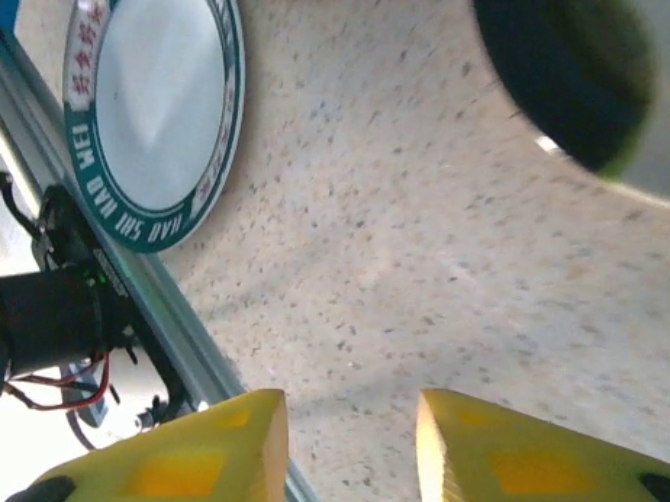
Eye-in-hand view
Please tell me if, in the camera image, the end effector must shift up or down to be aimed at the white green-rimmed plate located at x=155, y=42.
Up.

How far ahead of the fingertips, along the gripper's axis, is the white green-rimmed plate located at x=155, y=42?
~260 millimetres.

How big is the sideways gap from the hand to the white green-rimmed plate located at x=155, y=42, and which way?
108 millimetres to the left.

